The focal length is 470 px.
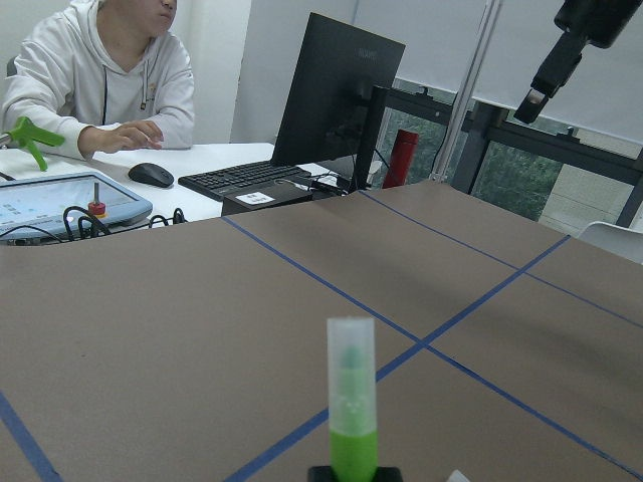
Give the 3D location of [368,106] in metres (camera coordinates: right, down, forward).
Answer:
(0.118, -0.344, 1.177)

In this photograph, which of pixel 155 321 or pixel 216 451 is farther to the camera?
pixel 155 321

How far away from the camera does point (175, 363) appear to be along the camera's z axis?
447 millimetres

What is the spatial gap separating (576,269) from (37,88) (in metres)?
1.316

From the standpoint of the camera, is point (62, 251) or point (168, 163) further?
point (168, 163)

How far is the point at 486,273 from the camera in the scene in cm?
83.0

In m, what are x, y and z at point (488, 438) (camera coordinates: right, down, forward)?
(0.162, 0.190, 0.452)

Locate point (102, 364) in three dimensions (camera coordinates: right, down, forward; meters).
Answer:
(-0.199, 0.110, 0.424)

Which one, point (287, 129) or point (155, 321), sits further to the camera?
point (287, 129)

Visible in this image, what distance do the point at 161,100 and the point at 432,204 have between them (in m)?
0.848

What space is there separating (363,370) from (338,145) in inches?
43.20

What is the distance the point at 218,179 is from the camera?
1.219 metres

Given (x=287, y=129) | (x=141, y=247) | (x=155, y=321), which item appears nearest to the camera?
(x=155, y=321)

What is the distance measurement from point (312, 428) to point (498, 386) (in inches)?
9.57

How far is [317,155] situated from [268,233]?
0.431 metres

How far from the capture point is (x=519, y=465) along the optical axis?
0.429 m

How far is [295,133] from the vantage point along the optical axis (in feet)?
3.376

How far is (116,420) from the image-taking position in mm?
373

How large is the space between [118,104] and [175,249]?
88.2 cm

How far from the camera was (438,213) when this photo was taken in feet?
3.569

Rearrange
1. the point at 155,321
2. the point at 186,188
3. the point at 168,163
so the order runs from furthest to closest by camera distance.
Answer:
the point at 168,163, the point at 186,188, the point at 155,321

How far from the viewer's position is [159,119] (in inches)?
53.10

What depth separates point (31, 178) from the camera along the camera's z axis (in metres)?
0.926
